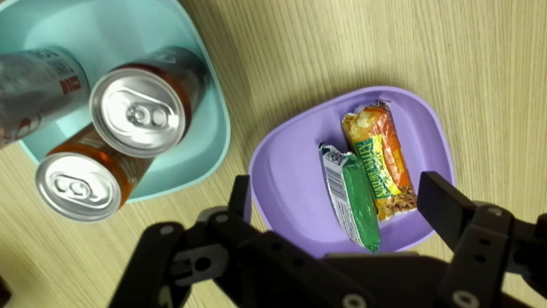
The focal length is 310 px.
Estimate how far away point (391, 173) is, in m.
0.288
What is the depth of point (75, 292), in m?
0.408
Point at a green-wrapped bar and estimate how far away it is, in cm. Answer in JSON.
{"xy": [358, 199], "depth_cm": 29.2}
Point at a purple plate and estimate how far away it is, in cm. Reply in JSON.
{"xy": [295, 188], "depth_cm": 33.9}
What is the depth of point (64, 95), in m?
0.247
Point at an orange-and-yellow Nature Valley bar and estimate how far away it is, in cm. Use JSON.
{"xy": [380, 160], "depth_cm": 28.5}
